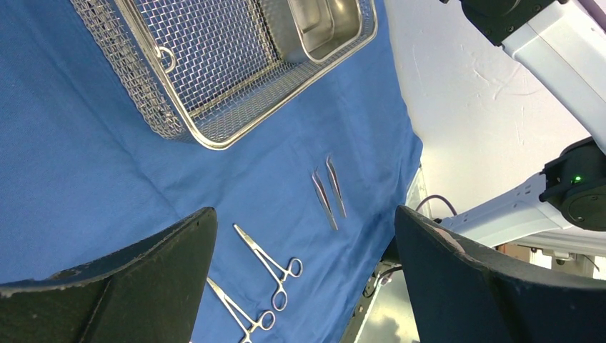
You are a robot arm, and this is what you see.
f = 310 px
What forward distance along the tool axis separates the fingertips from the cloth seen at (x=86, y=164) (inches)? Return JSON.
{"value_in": 2.5}

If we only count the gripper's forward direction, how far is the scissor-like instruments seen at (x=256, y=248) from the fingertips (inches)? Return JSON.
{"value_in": 3.1}

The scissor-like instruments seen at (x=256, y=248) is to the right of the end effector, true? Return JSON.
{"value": false}

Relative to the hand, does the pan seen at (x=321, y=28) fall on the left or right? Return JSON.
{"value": "right"}

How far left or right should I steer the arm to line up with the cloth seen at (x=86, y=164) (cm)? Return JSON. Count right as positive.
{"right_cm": -15.5}

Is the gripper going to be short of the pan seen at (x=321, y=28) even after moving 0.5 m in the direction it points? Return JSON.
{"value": false}

